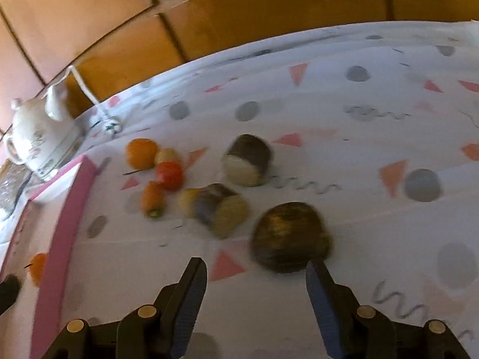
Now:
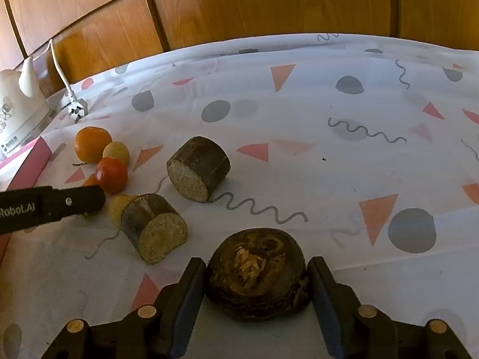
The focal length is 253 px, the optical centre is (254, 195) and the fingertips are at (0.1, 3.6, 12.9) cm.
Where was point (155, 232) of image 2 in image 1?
[224, 212]
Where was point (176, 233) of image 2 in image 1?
[240, 211]
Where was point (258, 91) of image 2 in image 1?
[280, 89]
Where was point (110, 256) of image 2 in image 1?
[182, 240]
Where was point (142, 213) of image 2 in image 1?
[212, 198]
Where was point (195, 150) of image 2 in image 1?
[245, 145]
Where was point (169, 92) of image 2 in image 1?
[202, 100]
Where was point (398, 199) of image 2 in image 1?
[408, 163]
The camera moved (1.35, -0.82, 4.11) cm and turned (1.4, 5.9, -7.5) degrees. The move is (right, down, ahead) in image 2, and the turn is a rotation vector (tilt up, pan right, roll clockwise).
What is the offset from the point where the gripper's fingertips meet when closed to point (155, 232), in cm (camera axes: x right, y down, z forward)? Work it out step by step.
Same point in image 1: (224, 212)
Lens distortion: too large to triangulate
Estimated depth ≈ 12.4 cm
Right of the camera ≈ -5.2 cm
Down from the camera ≈ 1.9 cm
From the fingertips = (right, down, depth) − fingertips = (-5.2, 1.9, 12.4) − (0.1, 3.6, 12.9) = (-5.3, -1.7, -0.5) cm
Would the fingertips close on that exact spot? no
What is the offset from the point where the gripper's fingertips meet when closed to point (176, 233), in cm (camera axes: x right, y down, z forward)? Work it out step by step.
Same point in image 1: (240, 211)
Lens distortion: too large to triangulate
Estimated depth ≈ 13.4 cm
Right of the camera ≈ -4.3 cm
Down from the camera ≈ 2.1 cm
From the fingertips = (right, down, depth) − fingertips = (-4.3, 2.1, 13.4) − (0.1, 3.6, 12.9) = (-4.4, -1.5, 0.5) cm
Would the fingertips close on that exact spot? maybe
